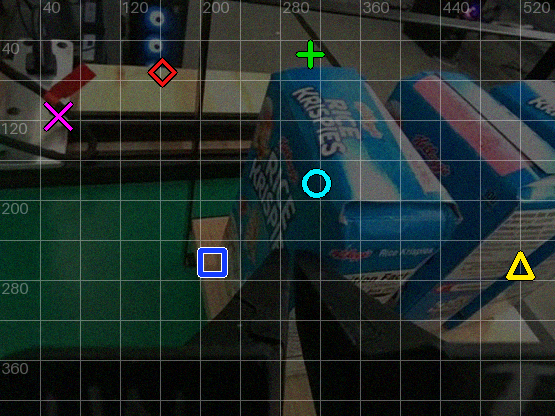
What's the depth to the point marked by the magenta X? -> 301 mm
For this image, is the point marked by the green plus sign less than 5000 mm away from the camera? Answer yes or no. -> yes
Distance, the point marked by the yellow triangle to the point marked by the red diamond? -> 389 mm
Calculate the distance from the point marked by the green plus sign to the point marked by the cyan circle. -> 2537 mm
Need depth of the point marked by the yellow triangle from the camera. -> 180 mm
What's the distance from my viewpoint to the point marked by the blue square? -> 218 mm
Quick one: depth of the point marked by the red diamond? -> 421 mm
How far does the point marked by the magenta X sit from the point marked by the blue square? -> 197 mm
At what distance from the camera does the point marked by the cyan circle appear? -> 105 mm
